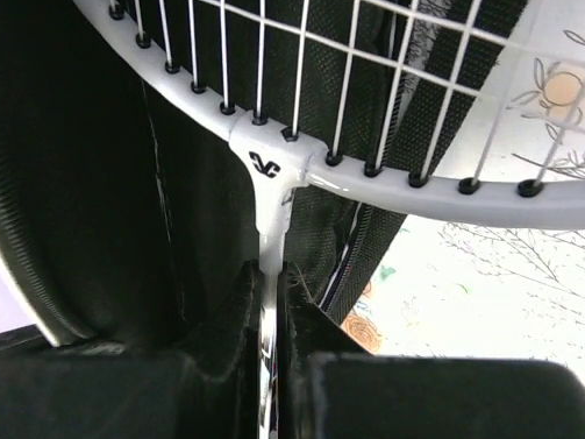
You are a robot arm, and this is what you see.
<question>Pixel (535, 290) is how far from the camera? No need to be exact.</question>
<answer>0.17 meters</answer>
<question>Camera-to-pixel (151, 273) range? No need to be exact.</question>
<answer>0.19 meters</answer>
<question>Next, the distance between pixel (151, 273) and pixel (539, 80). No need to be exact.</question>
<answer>0.15 meters</answer>
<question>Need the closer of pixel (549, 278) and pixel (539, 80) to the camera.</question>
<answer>Pixel (539, 80)</answer>
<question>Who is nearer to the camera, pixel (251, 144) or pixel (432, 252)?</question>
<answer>Pixel (251, 144)</answer>
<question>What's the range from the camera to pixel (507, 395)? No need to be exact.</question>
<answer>0.03 meters</answer>
